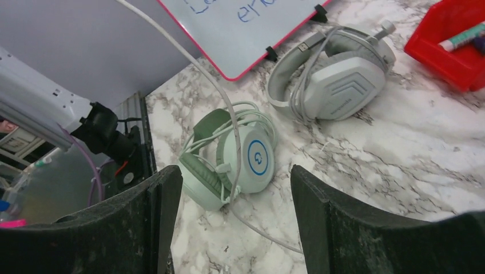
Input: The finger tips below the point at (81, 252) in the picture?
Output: No.
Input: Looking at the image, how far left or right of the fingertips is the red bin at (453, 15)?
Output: Right by 31.2 cm.
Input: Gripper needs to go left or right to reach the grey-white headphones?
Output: Right.
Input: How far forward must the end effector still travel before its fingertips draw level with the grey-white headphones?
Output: 19.3 cm.
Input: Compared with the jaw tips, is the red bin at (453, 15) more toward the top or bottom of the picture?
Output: Top.
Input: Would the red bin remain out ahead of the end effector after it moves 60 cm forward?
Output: No.
